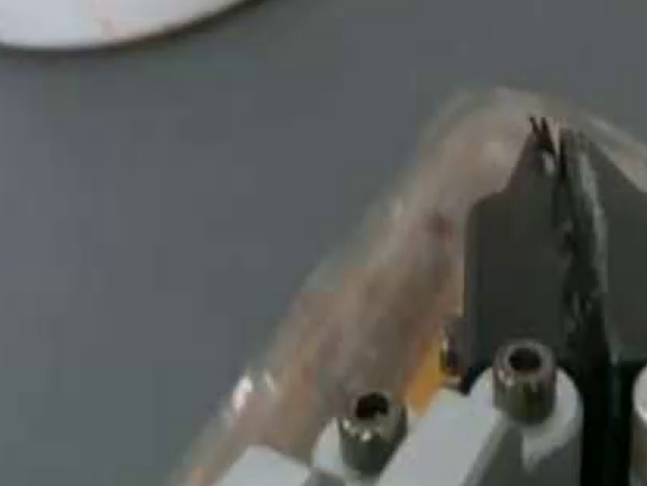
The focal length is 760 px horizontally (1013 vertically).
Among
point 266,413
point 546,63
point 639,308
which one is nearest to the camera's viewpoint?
point 639,308

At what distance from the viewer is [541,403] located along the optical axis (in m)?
0.090

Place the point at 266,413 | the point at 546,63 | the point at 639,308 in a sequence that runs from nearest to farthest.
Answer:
the point at 639,308, the point at 266,413, the point at 546,63

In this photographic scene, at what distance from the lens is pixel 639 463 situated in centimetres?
8.8

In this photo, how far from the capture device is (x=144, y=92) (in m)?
0.250

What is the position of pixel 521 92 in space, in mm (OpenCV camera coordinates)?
(58, -33, 219)

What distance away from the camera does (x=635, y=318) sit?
97 millimetres

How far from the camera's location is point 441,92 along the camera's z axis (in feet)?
0.752

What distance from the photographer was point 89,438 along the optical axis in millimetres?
192

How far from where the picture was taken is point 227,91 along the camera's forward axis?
0.245 metres

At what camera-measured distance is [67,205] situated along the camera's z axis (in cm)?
23.1

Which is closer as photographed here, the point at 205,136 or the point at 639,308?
the point at 639,308

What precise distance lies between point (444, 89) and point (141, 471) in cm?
11.4

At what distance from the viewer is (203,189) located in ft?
0.735

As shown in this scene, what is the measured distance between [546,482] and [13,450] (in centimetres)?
14.5

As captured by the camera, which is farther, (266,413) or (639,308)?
(266,413)

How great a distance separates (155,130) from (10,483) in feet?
0.275

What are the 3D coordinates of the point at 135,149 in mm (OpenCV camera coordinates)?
(-53, -21, 238)

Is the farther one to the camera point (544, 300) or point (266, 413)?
point (266, 413)

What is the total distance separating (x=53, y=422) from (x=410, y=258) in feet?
0.288

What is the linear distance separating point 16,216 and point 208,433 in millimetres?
84

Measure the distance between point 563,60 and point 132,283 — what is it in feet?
0.435

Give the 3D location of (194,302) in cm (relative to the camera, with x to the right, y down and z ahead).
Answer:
(-3.1, 1.1, 20.4)
